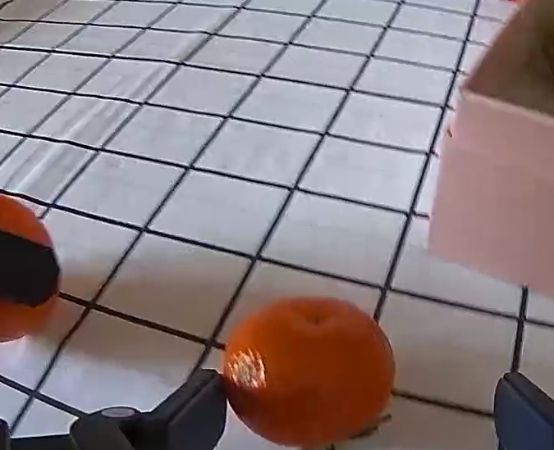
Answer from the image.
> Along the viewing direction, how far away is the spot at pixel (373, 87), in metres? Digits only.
0.299
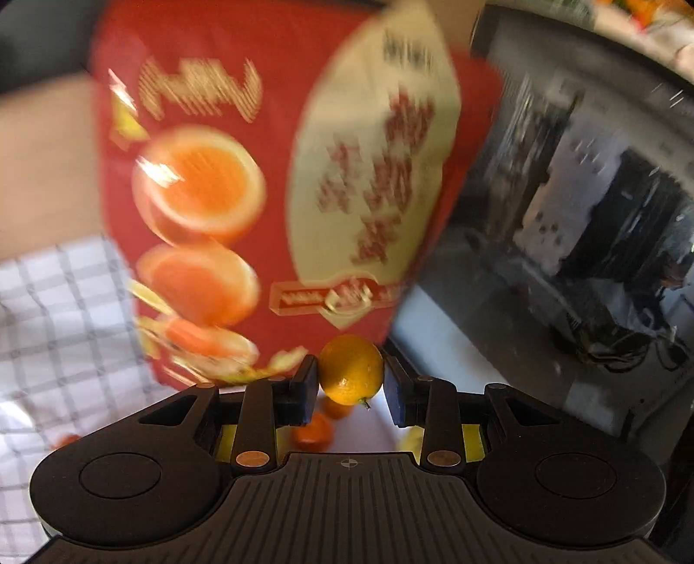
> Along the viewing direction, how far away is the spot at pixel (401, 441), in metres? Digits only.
0.307
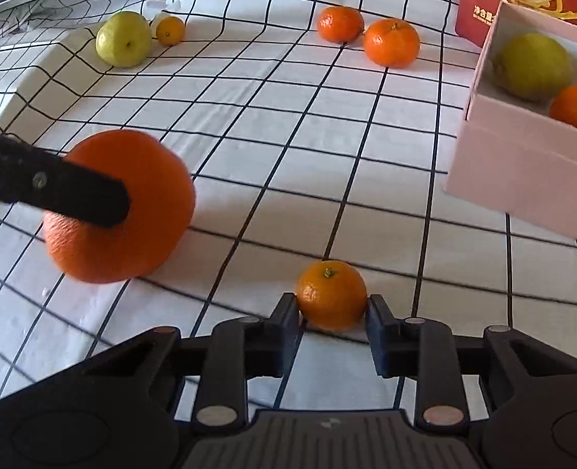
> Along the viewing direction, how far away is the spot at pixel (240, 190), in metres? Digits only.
0.227
